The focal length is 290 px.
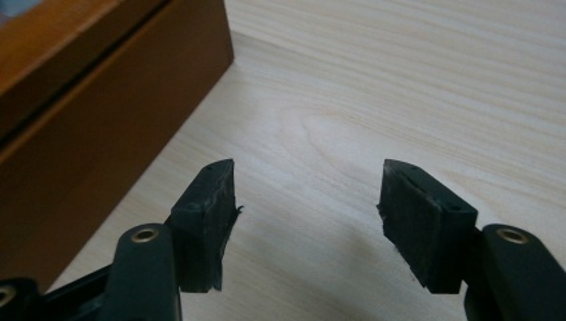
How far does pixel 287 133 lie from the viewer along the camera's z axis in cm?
14.2

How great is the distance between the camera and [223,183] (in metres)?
0.082

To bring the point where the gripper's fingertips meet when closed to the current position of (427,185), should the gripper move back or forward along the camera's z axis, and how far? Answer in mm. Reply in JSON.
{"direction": "back", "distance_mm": 36}

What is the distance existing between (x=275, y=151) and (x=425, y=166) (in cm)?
6.9

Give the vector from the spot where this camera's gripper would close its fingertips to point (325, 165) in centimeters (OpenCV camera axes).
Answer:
(1.1, -0.4, 2.1)

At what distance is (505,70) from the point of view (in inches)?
6.29

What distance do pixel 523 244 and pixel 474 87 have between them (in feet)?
0.398

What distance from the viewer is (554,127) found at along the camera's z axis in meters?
0.141

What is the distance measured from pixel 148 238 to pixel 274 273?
60 mm

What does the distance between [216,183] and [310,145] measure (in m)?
0.068

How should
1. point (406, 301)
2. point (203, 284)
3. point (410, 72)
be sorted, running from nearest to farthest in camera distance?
point (203, 284)
point (406, 301)
point (410, 72)

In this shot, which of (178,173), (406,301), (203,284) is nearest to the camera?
(203,284)

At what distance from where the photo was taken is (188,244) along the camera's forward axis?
6.8cm

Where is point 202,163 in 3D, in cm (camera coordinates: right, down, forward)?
(-3.7, 0.2, 13.4)

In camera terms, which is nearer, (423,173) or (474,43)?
(423,173)

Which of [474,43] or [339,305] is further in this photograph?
[474,43]

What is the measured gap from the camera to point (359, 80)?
158 millimetres

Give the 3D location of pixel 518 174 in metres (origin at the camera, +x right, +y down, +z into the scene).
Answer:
(0.105, 0.006, 0.128)

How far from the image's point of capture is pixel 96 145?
10.3 cm

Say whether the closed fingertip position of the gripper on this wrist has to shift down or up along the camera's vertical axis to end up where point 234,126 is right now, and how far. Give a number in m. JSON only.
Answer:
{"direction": "up", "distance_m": 0.023}

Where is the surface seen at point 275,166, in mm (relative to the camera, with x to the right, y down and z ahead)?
(-3, 3, 133)

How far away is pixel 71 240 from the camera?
0.110 meters

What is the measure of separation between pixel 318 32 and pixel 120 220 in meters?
0.148

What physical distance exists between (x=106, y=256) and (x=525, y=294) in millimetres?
130

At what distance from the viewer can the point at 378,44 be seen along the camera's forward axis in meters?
0.171

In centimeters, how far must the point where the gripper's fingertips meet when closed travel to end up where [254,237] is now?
3.2
